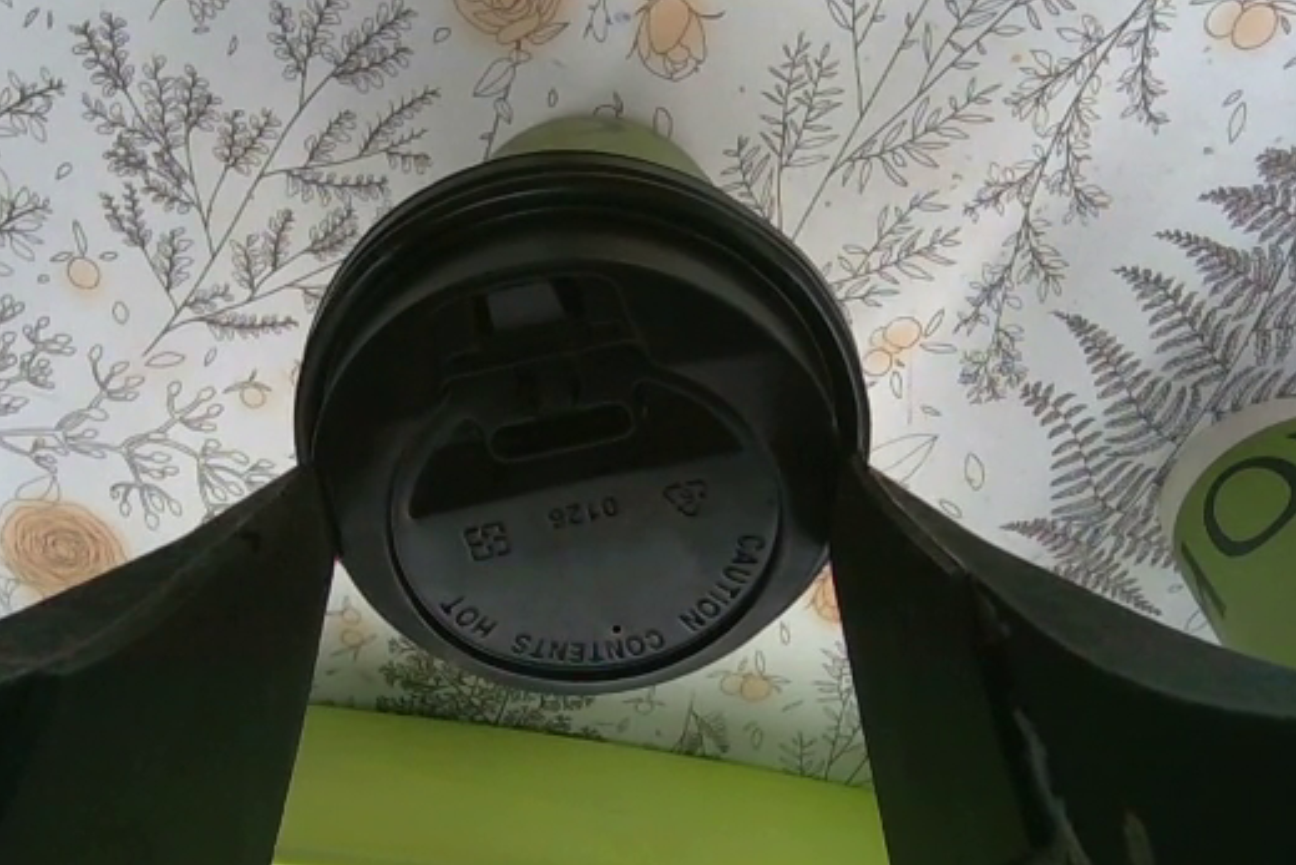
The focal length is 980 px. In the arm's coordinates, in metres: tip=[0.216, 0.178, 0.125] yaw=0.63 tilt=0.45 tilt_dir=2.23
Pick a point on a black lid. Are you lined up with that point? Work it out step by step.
Black lid: pixel (584, 395)
Where the gripper would land: (585, 483)
Error right in the picture ~ 0.001 m
Error up in the picture ~ 0.019 m
Picture right, in the arm's axes = (cos(yaw), sin(yaw)) = (cos(0.63), sin(0.63)) = (0.808, 0.589)
Picture up, in the arm's axes = (-sin(yaw), cos(yaw)) = (-0.589, 0.808)
Move = error right * picture right + error up * picture up = 0.001 * (0.808, 0.589) + 0.019 * (-0.589, 0.808) = (-0.010, 0.016) m
New position = tip + move = (0.216, 0.178) + (-0.010, 0.016) = (0.206, 0.194) m
Length of the move = sqrt((-0.010)**2 + 0.016**2) = 0.019 m
Lined up (within 0.02 m)? 0.019 < 0.02, so yes
